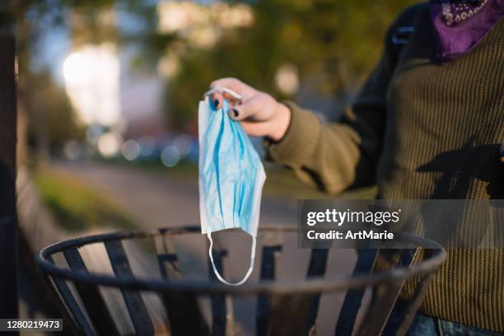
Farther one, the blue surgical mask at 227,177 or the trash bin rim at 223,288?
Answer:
blue surgical mask
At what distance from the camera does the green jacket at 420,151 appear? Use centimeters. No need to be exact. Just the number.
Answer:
133
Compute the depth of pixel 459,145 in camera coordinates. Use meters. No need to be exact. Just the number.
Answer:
1.28
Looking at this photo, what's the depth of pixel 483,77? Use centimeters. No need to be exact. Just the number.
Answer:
126
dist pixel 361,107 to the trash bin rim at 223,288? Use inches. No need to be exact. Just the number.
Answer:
30
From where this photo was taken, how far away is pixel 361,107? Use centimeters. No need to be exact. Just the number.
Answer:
158
